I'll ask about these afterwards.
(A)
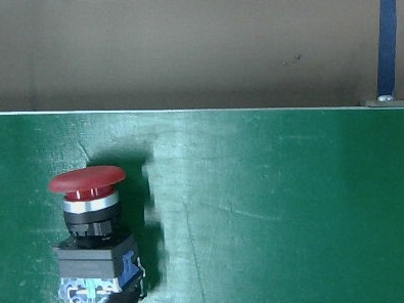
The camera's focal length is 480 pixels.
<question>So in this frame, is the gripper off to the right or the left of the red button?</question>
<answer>right</answer>
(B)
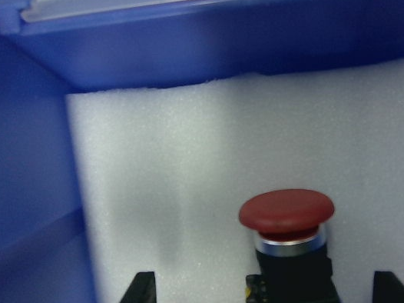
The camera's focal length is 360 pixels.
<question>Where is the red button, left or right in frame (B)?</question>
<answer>right</answer>
